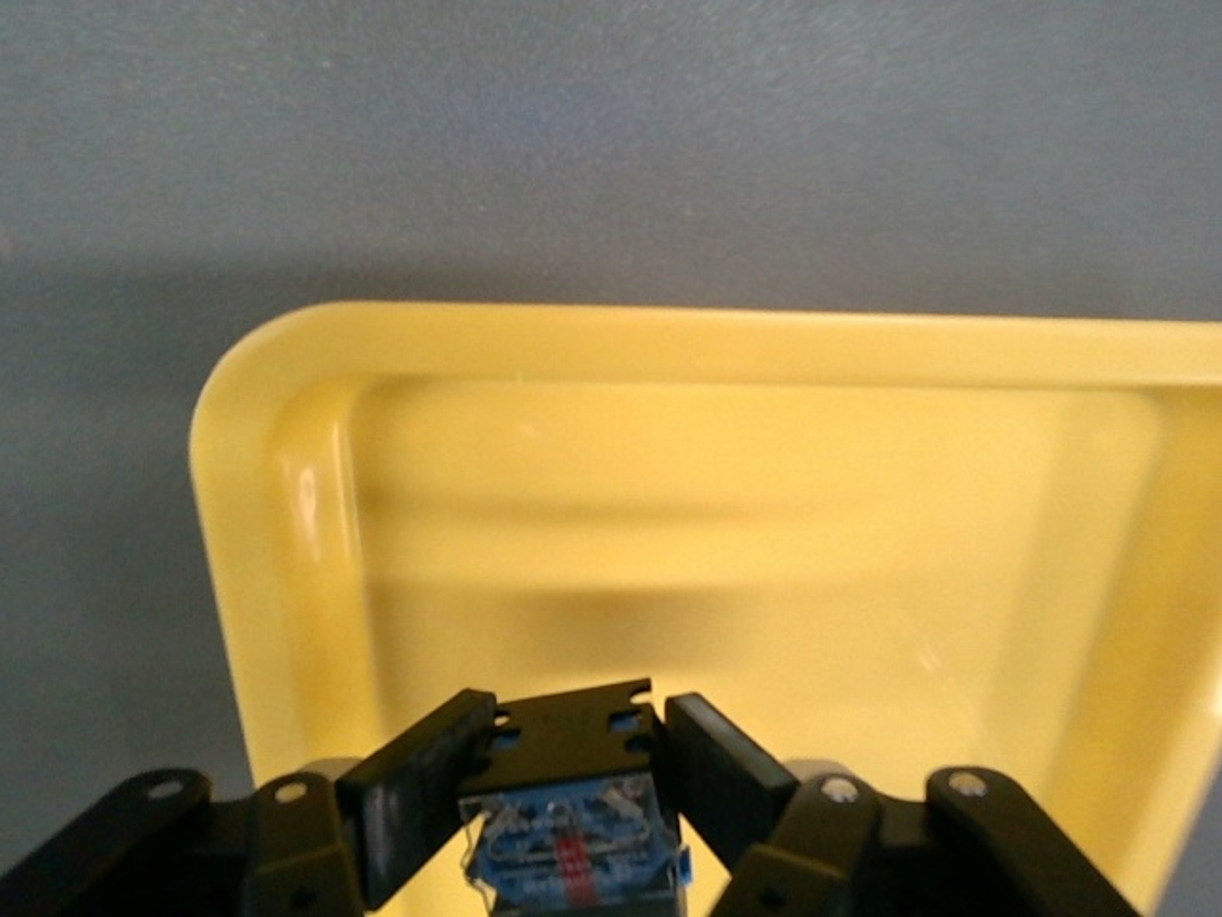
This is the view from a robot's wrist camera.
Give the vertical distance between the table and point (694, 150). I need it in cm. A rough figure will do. Roughly 0 centimetres.
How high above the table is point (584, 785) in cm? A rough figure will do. Roughly 9 centimetres.
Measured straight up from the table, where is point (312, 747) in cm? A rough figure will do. Roughly 3 centimetres.
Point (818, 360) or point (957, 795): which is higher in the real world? Point (957, 795).
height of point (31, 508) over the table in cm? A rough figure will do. Roughly 0 centimetres.
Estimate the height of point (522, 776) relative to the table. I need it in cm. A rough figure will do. Roughly 9 centimetres.
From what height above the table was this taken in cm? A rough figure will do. Roughly 18 centimetres.
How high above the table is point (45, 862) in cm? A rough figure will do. Roughly 11 centimetres.
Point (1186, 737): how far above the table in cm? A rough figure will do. Roughly 3 centimetres.
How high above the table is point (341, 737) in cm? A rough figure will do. Roughly 2 centimetres.
